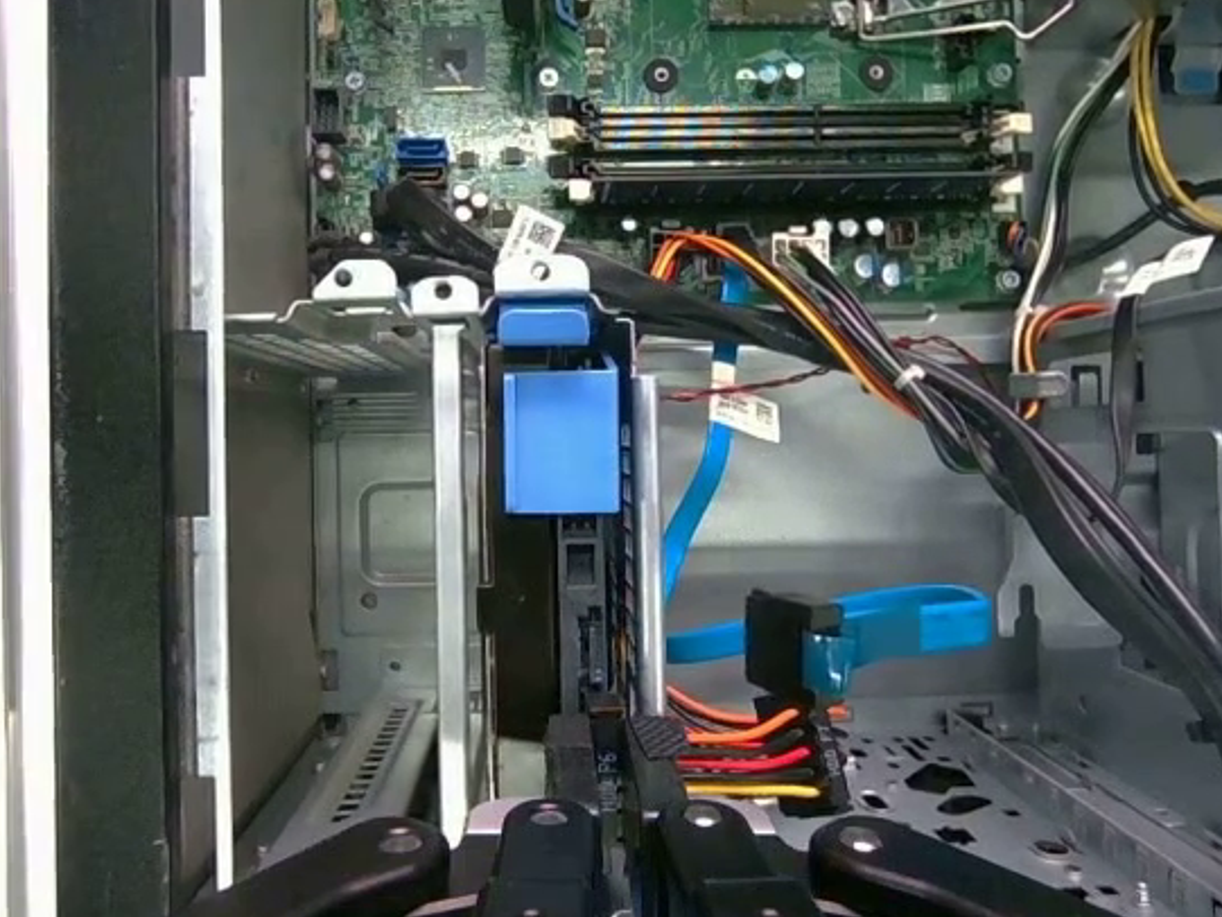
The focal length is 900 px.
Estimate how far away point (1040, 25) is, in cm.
30.3
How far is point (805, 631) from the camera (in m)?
0.195
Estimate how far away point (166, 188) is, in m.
0.152
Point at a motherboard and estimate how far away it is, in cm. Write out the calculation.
Pixel: (615, 46)
Edge pixels: (312, 82), (1017, 82)
Span in pixels = 1017 - 312 = 705 px
Real span ≈ 24.5 cm
Distance = focal length * real span / span in pixels = 900 * 24.5 / 705 = 31.3 cm
